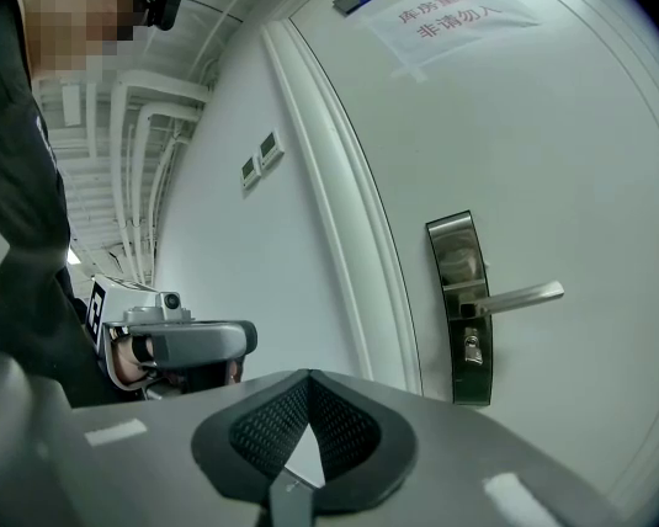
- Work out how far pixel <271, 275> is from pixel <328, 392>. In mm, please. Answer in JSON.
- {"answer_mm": 472}
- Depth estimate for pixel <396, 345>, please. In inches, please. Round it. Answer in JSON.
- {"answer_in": 13}
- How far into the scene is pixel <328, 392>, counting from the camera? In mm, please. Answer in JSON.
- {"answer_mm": 75}
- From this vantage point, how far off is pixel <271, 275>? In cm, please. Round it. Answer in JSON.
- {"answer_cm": 52}
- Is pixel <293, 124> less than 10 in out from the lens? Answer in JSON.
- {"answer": false}
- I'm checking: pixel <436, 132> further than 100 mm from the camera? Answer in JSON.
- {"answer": true}
